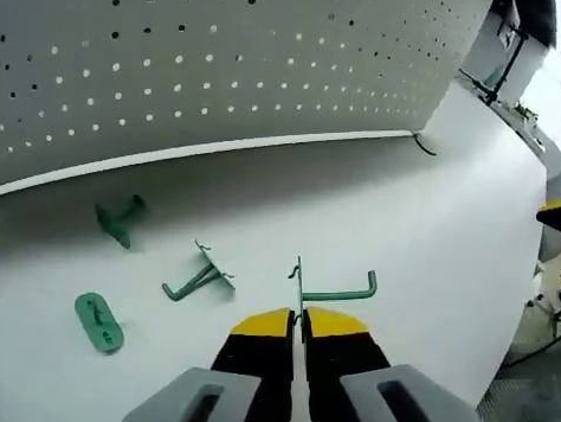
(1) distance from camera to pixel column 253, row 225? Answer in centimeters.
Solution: 21.0 centimeters
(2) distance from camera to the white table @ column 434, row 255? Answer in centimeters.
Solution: 23.6 centimeters
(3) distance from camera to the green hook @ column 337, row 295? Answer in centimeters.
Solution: 18.7 centimeters
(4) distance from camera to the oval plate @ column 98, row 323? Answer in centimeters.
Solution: 12.1 centimeters
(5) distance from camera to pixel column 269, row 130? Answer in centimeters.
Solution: 26.3 centimeters
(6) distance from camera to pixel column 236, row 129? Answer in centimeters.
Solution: 24.3 centimeters
